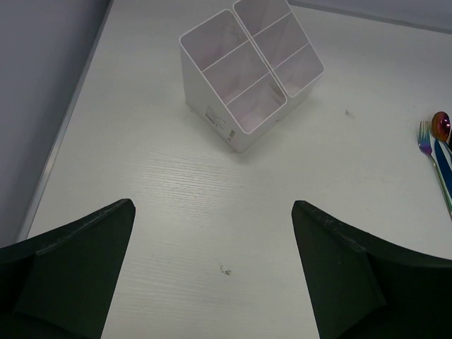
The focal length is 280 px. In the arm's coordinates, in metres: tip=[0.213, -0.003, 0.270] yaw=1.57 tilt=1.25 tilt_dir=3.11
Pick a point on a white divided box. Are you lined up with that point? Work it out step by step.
White divided box: at (248, 75)
Spot straight below the gripper: (200, 251)
Gap right in the image ≈ 0.067 m
Gap up in the image ≈ 0.267 m
Image right, in the arm's axes = (cos(yaw), sin(yaw)) = (cos(1.57), sin(1.57)) = (0.001, 1.000)
Image up, in the arm's axes = (-sin(yaw), cos(yaw)) = (-1.000, 0.001)
Move = gap right × image right + gap up × image up = 0.067 × (0.001, 1.000) + 0.267 × (-1.000, 0.001) = (-0.267, 0.067) m
Goal = tip + move = (0.213, -0.003) + (-0.267, 0.067) = (-0.054, 0.064) m
Length of the move = √((-0.267)² + 0.067²) = 0.275 m
Lined up (within 0.02 m)? 0.275 ≥ 0.02, so no
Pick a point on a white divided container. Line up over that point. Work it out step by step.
White divided container: at (273, 28)
Spot straight below the gripper: (200, 251)
Gap right in the image ≈ 0.099 m
Gap up in the image ≈ 0.323 m
Image right, in the arm's axes = (cos(yaw), sin(yaw)) = (cos(1.57), sin(1.57)) = (0.001, 1.000)
Image up, in the arm's axes = (-sin(yaw), cos(yaw)) = (-1.000, 0.001)
Move = gap right × image right + gap up × image up = 0.099 × (0.001, 1.000) + 0.323 × (-1.000, 0.001) = (-0.323, 0.099) m
Goal = tip + move = (0.213, -0.003) + (-0.323, 0.099) = (-0.110, 0.096) m
Length of the move = √((-0.323)² + 0.099²) = 0.338 m
Lined up to begin with (within 0.02 m)? 0.338 ≥ 0.02, so no
